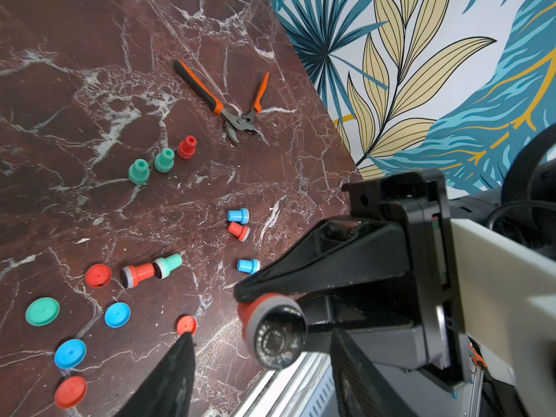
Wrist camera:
**Question:** How do pixel [175, 137] and pixel [518, 14] compare, which is closer to the camera?
A. pixel [175, 137]
B. pixel [518, 14]
**Answer:** A

**Question:** Which of these two is further from the camera: pixel [149, 236], pixel [230, 69]?
A. pixel [230, 69]
B. pixel [149, 236]
**Answer:** A

**Question:** Which is further off, pixel [16, 271] or pixel [12, 24]?
A. pixel [16, 271]
B. pixel [12, 24]
**Answer:** B

**Question:** How much distance lies between pixel [69, 214] and pixel [149, 236], point to point?
A. 95 mm
B. 158 mm
**Answer:** A

**Question:** What distance separates pixel [69, 214] from the camera?
A. 519 mm
B. 275 mm
**Answer:** B

**Question:** Pixel [518, 14] from pixel [230, 69], distance?
A. 1697 mm
B. 960 mm
C. 543 mm
**Answer:** C

